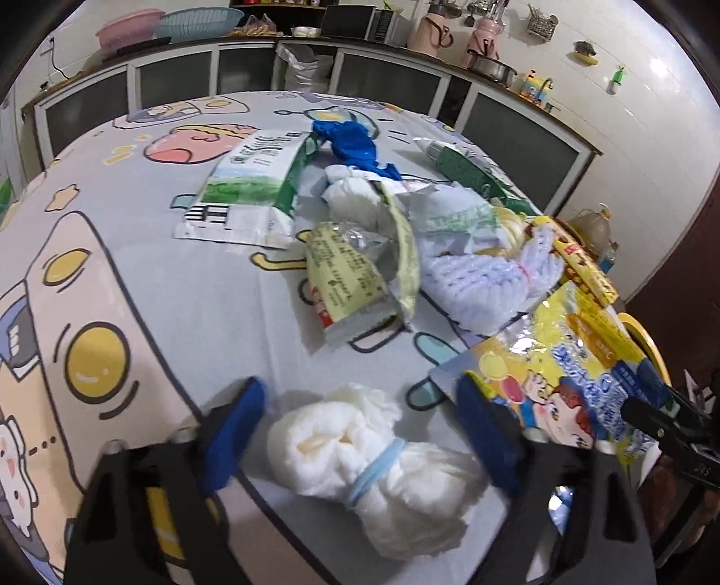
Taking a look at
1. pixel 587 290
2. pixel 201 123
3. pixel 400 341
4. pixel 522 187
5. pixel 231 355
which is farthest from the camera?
pixel 522 187

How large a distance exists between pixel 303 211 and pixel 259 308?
0.095 meters

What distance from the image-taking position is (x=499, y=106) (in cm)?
86.8

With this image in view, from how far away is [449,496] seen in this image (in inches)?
2.58

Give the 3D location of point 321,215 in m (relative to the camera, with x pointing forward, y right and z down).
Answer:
(0.197, -0.028, -0.067)

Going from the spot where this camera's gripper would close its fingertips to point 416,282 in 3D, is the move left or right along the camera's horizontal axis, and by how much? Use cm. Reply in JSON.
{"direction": "right", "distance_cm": 2.9}

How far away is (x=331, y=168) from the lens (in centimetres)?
18.0

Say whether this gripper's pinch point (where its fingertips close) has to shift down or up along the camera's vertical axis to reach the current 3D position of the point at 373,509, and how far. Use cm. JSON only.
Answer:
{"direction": "down", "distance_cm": 2.5}

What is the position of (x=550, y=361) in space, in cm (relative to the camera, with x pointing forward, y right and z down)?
(15.8, 13.4, 3.9)

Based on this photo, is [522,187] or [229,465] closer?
[229,465]

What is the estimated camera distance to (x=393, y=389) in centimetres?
12.5

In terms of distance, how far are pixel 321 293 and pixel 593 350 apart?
0.217m

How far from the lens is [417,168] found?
1.006 feet

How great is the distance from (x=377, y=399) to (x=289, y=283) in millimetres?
89

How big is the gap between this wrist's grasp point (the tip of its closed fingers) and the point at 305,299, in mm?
50

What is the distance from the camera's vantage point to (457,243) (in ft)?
0.538

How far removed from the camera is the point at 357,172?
0.586ft

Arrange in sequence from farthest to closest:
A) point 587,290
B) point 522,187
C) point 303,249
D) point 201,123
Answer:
1. point 522,187
2. point 201,123
3. point 587,290
4. point 303,249

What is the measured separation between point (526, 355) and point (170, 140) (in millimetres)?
436

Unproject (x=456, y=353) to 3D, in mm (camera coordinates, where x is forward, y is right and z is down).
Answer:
(147, 54, 27)

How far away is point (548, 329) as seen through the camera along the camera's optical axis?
0.175 metres

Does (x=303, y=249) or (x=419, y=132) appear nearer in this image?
(x=303, y=249)

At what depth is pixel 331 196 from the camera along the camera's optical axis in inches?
6.88

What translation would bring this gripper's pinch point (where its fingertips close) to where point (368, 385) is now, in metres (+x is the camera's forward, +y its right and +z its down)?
(-0.008, 0.004, 0.002)

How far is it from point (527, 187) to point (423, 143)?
1.105 m

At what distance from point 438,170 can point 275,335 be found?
0.306 meters
